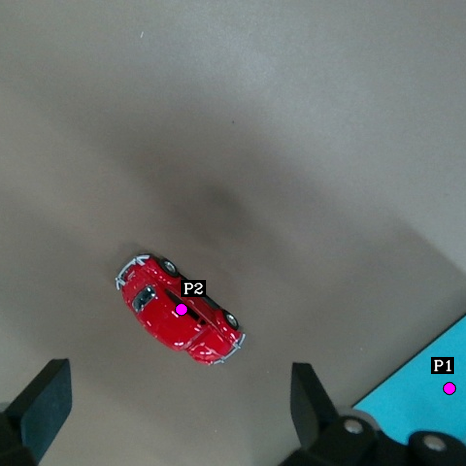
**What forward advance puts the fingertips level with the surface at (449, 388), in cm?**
Around 10.2 centimeters.

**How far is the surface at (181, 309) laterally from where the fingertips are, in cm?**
Left by 0.9 centimeters.

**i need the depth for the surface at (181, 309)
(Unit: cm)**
Around 28.4 centimeters.

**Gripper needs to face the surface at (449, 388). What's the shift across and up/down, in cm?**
Right by 19.0 centimeters, then down by 6.7 centimeters.

